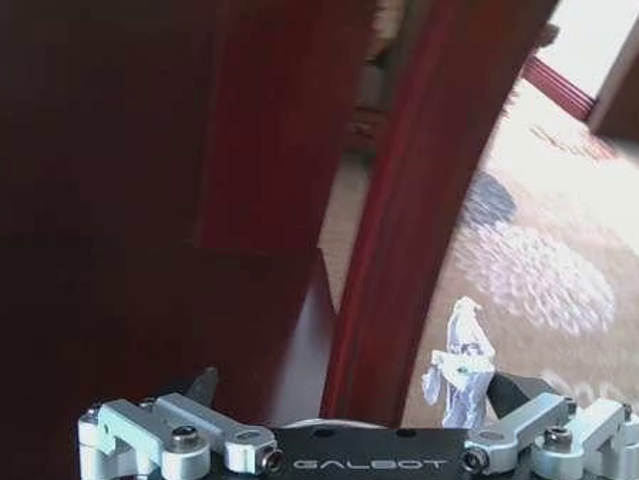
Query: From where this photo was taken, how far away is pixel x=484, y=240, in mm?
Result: Looks like 1134 mm.
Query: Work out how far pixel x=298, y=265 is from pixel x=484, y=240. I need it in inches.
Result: Roughly 19.1 in.
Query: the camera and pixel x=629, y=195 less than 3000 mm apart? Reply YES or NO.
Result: YES
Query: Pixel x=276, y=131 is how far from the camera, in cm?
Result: Estimated at 72.4 cm.
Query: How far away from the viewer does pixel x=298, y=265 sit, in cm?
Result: Somewhere near 82.1 cm.
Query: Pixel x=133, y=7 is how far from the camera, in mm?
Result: Depth: 615 mm.
